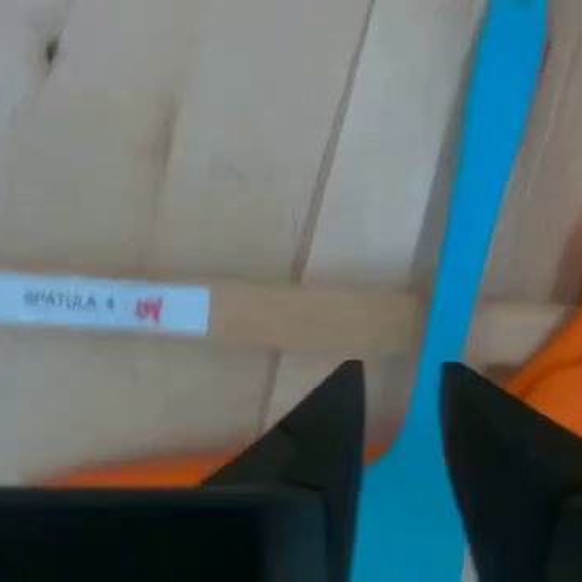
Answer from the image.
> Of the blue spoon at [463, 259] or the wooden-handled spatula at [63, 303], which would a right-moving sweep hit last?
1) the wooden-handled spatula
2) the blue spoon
2)
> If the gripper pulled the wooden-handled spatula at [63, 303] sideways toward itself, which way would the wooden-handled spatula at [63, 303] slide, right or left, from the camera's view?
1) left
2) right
2)
